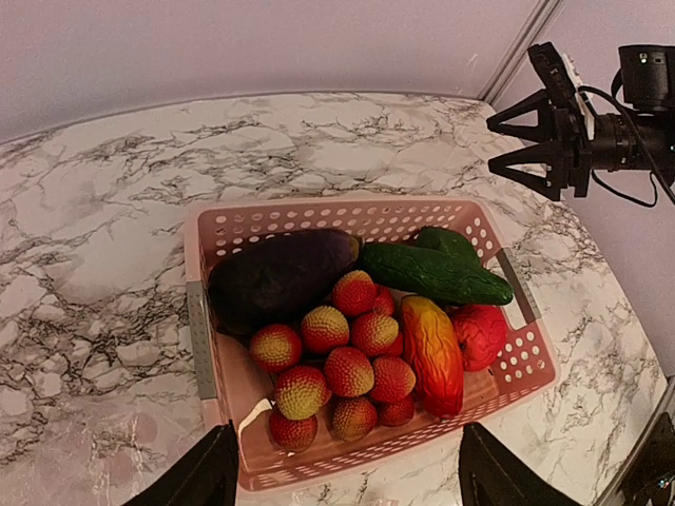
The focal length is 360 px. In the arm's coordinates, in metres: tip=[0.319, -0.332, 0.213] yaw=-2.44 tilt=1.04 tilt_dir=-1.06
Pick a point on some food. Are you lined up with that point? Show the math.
Food: at (432, 353)
Where the gripper would land if lowered straight down: (276, 457)
Gap right in the image ≈ 0.119 m
Gap up in the image ≈ 0.082 m
Image right, in the arm's axes = (cos(yaw), sin(yaw)) = (cos(-2.44), sin(-2.44)) = (-0.764, -0.645)
Image up, in the arm's axes = (-sin(yaw), cos(yaw)) = (0.645, -0.764)
Move = gap right · image right + gap up · image up = 0.119 · (-0.764, -0.645) + 0.082 · (0.645, -0.764) = (-0.038, -0.139) m
New position = tip + move = (0.319, -0.332) + (-0.038, -0.139) = (0.281, -0.471) m
Length of the move = √((-0.038)² + (-0.139)²) = 0.144 m
Lined up (within 0.02 m)? 0.144 ≥ 0.02, so no
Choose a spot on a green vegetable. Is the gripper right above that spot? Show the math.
Green vegetable: at (423, 271)
Where the gripper would land if lowered straight down: (276, 457)
Gap right in the image ≈ 0.108 m
Gap up in the image ≈ 0.150 m
Image right, in the arm's axes = (cos(yaw), sin(yaw)) = (cos(-2.44), sin(-2.44)) = (-0.764, -0.645)
Image up, in the arm's axes = (-sin(yaw), cos(yaw)) = (0.645, -0.764)
Move = gap right · image right + gap up · image up = 0.108 · (-0.764, -0.645) + 0.150 · (0.645, -0.764) = (0.014, -0.184) m
New position = tip + move = (0.319, -0.332) + (0.014, -0.184) = (0.333, -0.516) m
Length of the move = √(0.014² + (-0.184)²) = 0.185 m
Lined up (within 0.02 m)? 0.185 ≥ 0.02, so no
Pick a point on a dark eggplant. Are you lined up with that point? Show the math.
Dark eggplant: at (272, 281)
Where the gripper would land if lowered straight down: (276, 457)
Gap right in the image ≈ -0.018 m
Gap up in the image ≈ 0.121 m
Image right, in the arm's axes = (cos(yaw), sin(yaw)) = (cos(-2.44), sin(-2.44)) = (-0.764, -0.645)
Image up, in the arm's axes = (-sin(yaw), cos(yaw)) = (0.645, -0.764)
Move = gap right · image right + gap up · image up = -0.018 · (-0.764, -0.645) + 0.121 · (0.645, -0.764) = (0.092, -0.081) m
New position = tip + move = (0.319, -0.332) + (0.092, -0.081) = (0.411, -0.413) m
Length of the move = √(0.092² + (-0.081)²) = 0.123 m
Lined up (within 0.02 m)? 0.123 ≥ 0.02, so no
